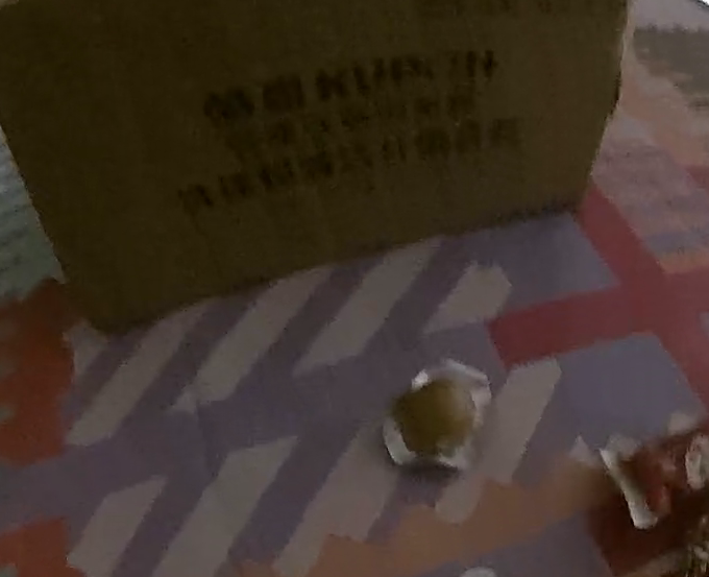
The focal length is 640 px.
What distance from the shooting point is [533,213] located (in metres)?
0.29

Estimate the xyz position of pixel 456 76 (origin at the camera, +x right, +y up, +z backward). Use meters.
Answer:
(0.033, 0.078, -0.224)

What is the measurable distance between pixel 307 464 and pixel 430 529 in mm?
48

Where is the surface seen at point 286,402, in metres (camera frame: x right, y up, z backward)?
(-0.025, -0.040, -0.232)

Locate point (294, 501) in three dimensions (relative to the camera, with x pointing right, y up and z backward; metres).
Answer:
(-0.021, -0.069, -0.204)

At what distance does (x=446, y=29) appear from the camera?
20.7cm

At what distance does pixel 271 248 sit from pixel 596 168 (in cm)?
17.7

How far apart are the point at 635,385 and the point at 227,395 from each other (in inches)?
6.09

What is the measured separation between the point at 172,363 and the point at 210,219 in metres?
0.06

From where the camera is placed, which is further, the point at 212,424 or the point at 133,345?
the point at 133,345

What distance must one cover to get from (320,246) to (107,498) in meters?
0.13

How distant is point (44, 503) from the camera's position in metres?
0.21

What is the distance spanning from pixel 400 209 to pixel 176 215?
0.299 ft

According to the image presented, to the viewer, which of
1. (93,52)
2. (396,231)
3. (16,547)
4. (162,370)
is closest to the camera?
(93,52)

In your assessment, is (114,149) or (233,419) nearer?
(114,149)

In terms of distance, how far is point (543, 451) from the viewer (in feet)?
0.69

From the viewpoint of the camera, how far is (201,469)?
215mm

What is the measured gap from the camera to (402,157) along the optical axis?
0.24m

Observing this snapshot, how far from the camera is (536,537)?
0.614ft

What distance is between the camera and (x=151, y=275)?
9.75 inches

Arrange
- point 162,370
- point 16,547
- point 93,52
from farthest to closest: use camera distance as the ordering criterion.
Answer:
point 162,370
point 16,547
point 93,52

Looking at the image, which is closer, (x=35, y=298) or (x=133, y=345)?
(x=133, y=345)

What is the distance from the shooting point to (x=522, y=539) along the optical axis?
0.616 feet
